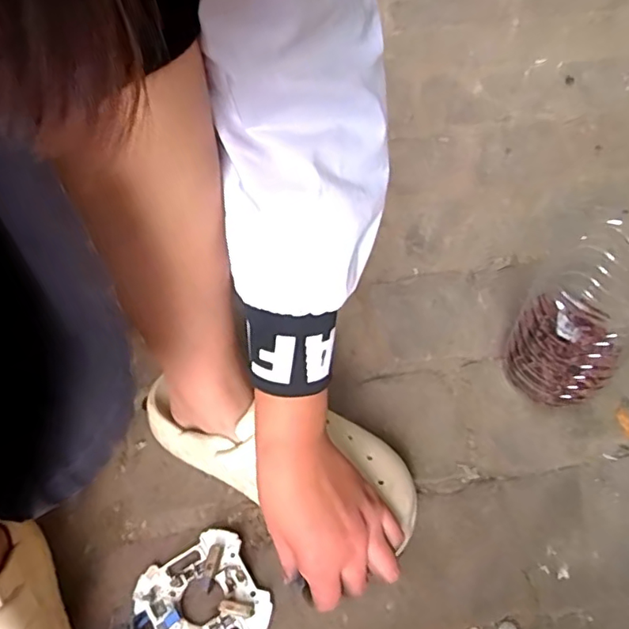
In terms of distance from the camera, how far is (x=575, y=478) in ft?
1.582

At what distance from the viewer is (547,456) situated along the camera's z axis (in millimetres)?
496

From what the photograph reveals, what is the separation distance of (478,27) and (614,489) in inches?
31.70

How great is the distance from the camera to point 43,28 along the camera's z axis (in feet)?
0.485

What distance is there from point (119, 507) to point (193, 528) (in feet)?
0.226

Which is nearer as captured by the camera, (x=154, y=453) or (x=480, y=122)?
(x=154, y=453)

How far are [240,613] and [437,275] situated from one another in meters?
0.390

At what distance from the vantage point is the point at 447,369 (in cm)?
55.1

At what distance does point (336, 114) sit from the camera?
295 mm

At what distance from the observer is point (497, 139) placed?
2.505ft

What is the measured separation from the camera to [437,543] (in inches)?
17.84

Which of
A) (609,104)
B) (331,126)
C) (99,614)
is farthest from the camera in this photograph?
(609,104)

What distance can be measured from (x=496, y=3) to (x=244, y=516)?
3.112ft

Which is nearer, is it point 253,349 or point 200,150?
point 200,150

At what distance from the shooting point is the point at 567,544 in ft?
1.470

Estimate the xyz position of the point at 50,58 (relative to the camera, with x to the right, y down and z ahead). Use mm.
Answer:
(-69, -66, 152)

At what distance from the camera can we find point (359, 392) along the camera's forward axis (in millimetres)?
540

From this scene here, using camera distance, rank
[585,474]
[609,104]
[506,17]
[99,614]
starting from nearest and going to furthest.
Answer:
[99,614] < [585,474] < [609,104] < [506,17]

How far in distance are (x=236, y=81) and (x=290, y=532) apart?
277 mm

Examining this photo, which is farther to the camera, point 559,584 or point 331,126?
point 559,584

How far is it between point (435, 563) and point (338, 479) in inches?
5.13

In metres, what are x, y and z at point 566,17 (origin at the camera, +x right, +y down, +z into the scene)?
(0.408, -0.479, 0.912)

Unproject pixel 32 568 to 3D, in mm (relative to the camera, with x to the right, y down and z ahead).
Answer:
(-217, 195, 430)
